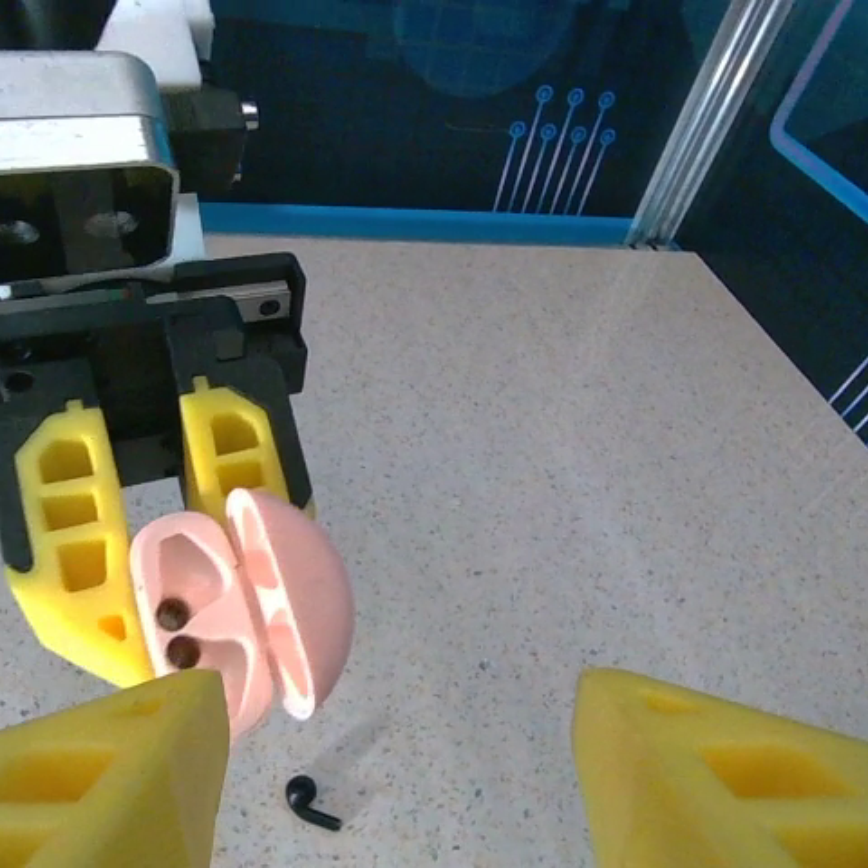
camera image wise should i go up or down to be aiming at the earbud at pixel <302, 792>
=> down
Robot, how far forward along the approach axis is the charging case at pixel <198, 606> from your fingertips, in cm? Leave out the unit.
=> 4.8
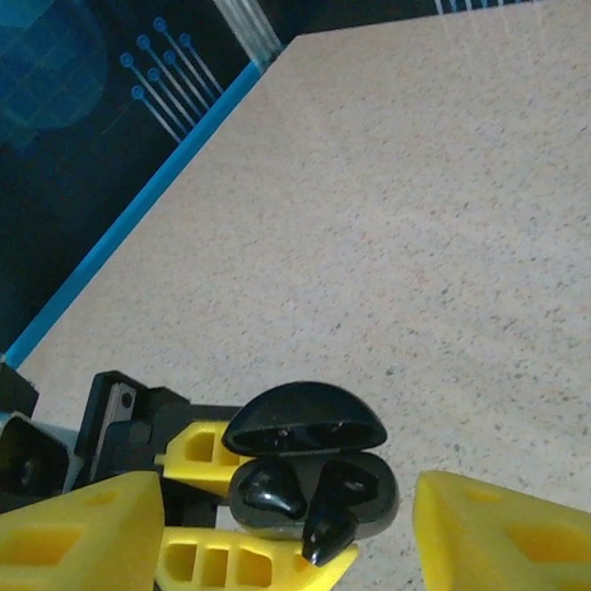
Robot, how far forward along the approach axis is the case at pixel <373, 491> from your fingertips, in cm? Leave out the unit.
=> 3.2
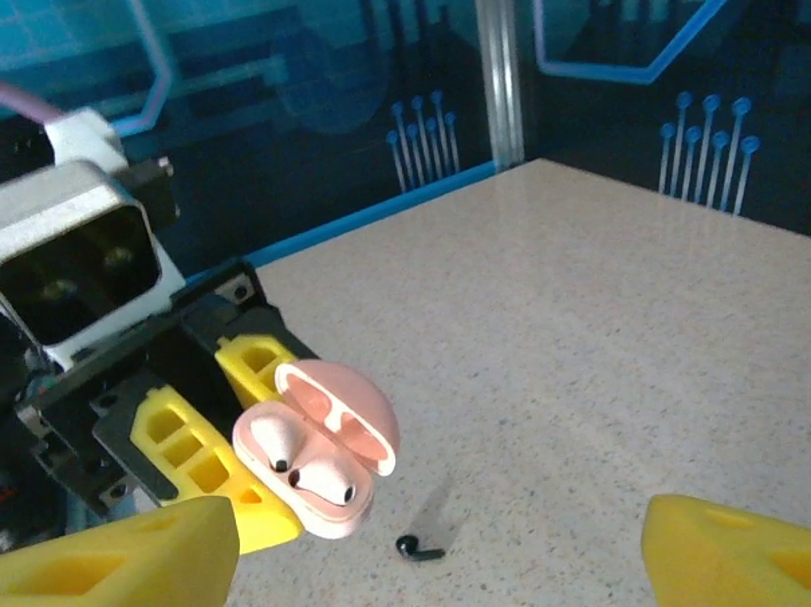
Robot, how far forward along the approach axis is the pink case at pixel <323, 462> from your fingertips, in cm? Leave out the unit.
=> 4.9
